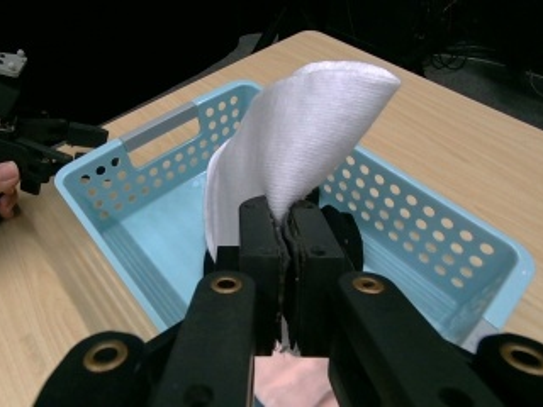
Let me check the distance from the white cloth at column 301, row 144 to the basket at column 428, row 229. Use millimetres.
230 mm.
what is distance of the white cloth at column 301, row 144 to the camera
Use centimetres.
9.9 cm.
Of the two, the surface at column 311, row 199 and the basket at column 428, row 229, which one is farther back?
The surface at column 311, row 199.
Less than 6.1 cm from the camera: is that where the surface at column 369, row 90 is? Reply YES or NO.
NO.
